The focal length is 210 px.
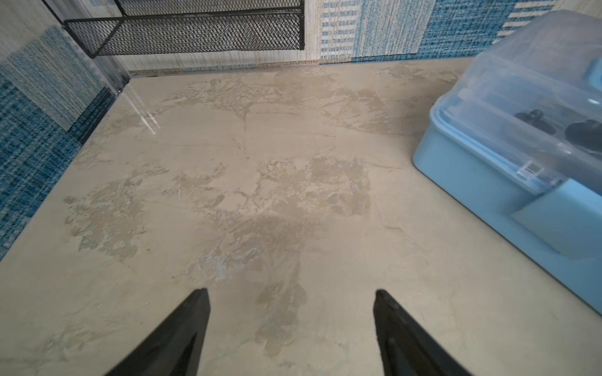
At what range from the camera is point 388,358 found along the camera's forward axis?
0.266 ft

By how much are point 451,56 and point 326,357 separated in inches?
21.71

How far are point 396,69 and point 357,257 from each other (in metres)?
0.345

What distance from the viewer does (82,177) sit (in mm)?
297

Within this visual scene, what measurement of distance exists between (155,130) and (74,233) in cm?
16.8

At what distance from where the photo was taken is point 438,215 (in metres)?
0.233

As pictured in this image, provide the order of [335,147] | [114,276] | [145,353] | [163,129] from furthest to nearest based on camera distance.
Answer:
1. [163,129]
2. [335,147]
3. [114,276]
4. [145,353]

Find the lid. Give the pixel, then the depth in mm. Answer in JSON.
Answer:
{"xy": [534, 127], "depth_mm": 159}

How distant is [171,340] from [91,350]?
0.205m

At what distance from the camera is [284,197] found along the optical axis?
25.9 centimetres

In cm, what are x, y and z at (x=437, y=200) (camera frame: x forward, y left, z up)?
(24.3, -17.1, -2.0)

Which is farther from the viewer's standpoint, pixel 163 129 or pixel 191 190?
pixel 163 129

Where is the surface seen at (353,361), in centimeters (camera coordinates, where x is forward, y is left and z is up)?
(17.2, -5.3, -13.7)

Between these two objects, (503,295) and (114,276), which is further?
(114,276)

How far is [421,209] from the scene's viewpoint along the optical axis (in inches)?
9.40

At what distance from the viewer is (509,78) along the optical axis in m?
0.165

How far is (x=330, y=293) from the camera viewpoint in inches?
7.84

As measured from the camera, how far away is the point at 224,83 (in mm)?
400
